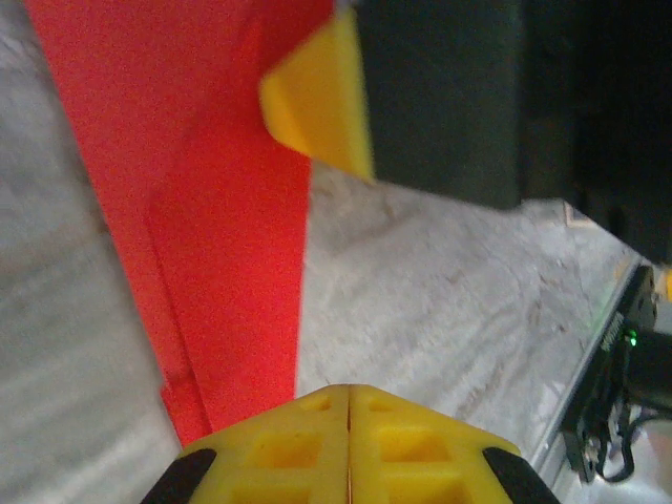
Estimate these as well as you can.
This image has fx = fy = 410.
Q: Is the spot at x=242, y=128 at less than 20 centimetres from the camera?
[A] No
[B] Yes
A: [B] Yes
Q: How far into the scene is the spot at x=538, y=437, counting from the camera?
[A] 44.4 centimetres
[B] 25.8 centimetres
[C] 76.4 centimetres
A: [B] 25.8 centimetres
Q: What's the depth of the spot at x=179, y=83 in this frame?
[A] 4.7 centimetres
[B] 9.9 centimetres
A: [B] 9.9 centimetres
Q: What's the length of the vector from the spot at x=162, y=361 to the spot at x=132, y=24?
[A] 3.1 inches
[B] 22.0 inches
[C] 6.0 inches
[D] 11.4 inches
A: [A] 3.1 inches
